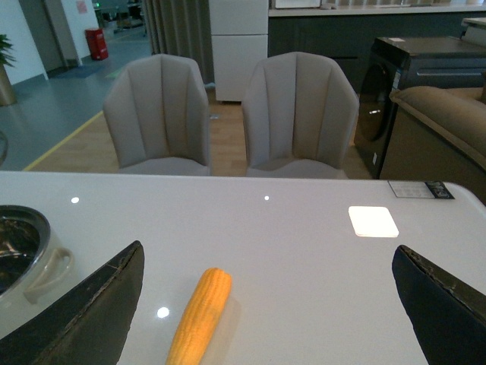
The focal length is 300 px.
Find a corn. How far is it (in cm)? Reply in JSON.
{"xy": [201, 315], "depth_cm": 40.8}
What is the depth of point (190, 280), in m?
0.518
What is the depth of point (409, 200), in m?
0.722
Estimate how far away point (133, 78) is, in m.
1.189
